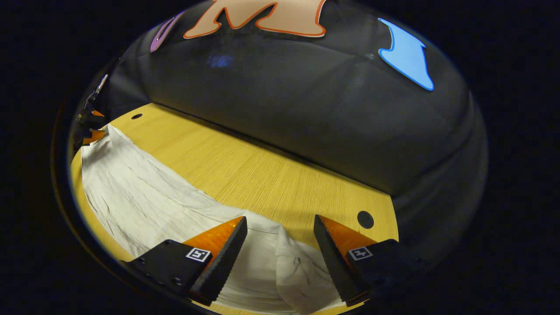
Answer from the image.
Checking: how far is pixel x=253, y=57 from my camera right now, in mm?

167 millimeters.

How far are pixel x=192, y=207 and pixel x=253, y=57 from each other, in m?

0.288 meters.

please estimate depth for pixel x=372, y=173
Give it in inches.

12.3 inches.

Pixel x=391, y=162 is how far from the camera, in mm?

261 millimeters.

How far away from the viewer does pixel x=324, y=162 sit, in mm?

335 millimeters.

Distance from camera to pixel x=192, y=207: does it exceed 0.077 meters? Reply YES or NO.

YES.

